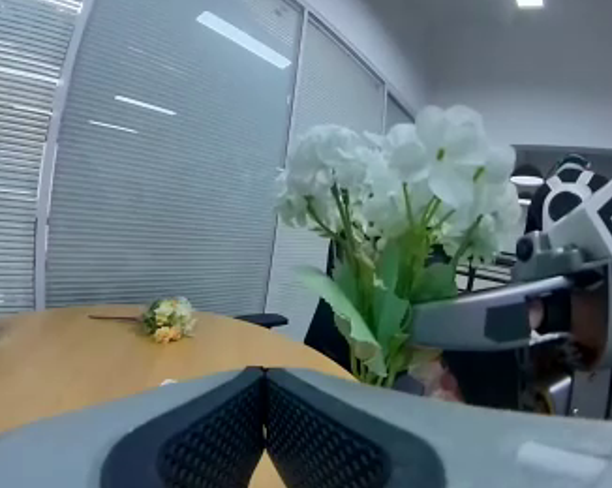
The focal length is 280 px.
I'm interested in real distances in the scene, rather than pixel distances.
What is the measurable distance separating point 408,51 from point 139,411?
143.05 inches

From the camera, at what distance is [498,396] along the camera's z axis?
158 millimetres

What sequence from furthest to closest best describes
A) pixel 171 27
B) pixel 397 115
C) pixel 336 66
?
pixel 397 115, pixel 336 66, pixel 171 27

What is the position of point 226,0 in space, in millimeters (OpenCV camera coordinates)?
(-340, -1153, 1041)

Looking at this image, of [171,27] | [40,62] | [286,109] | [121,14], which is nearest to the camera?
[40,62]

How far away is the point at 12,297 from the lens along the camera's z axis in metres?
0.63

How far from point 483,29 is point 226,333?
4.39 m

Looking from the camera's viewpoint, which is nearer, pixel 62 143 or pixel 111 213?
pixel 62 143

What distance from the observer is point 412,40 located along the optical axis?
9.195ft

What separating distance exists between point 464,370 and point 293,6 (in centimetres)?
191.9

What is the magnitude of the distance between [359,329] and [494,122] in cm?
378.1

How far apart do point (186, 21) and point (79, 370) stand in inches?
51.27

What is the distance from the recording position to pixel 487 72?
289.2cm

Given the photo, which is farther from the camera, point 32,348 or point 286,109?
point 286,109

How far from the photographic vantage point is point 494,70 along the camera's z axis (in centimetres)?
284.2

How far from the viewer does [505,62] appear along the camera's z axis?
2.76 meters

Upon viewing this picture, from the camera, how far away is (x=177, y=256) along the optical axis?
1099 millimetres

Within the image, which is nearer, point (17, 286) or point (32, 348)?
point (32, 348)

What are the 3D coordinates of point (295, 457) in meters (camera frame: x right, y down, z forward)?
(-0.002, 0.077, 0.089)

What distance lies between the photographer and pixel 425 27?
308.4 centimetres

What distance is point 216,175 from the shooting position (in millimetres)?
1188

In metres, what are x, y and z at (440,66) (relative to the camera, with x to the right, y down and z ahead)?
(1.794, -2.249, 3.186)

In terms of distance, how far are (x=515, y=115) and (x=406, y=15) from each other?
1663mm
